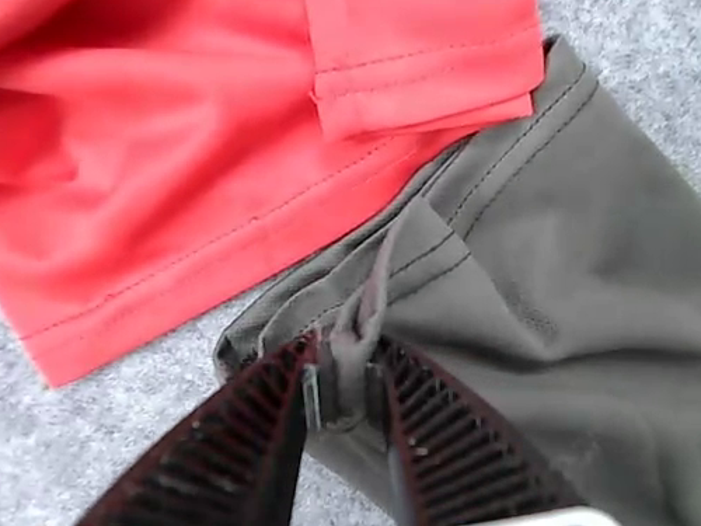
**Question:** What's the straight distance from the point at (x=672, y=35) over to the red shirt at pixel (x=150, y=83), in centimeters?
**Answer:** 15.1 cm

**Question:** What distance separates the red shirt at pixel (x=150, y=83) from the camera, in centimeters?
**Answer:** 15.3 cm

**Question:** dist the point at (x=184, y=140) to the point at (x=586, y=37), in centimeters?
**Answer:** 12.1 cm

